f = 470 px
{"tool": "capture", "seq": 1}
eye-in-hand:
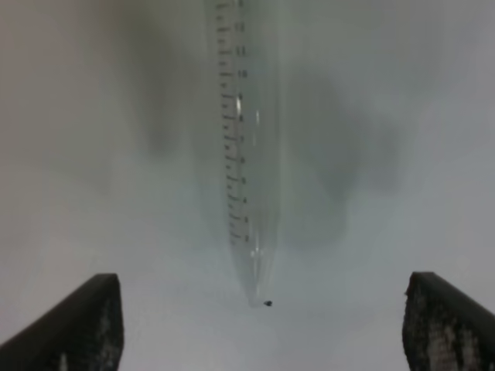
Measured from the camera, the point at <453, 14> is 0.156 m away.
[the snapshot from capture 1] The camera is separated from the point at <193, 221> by 0.168 m.
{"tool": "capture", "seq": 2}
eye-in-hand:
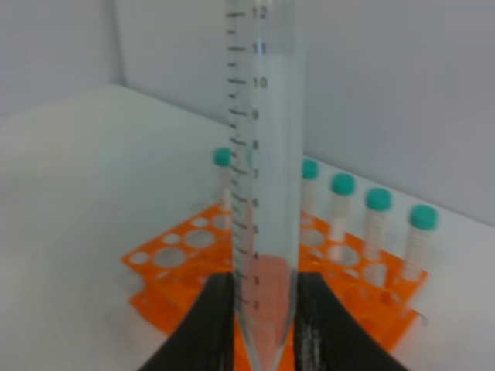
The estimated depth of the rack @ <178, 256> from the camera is 0.493 m.
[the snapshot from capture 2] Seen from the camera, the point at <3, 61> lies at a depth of 0.794 m.
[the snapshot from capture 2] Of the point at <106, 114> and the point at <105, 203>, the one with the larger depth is the point at <106, 114>.
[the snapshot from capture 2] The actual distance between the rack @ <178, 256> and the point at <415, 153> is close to 0.341 m.
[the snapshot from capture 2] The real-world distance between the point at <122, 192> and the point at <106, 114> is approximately 0.267 m.
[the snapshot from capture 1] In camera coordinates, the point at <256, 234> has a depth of 0.170 m.
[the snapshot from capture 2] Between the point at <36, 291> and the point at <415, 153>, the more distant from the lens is the point at <415, 153>.
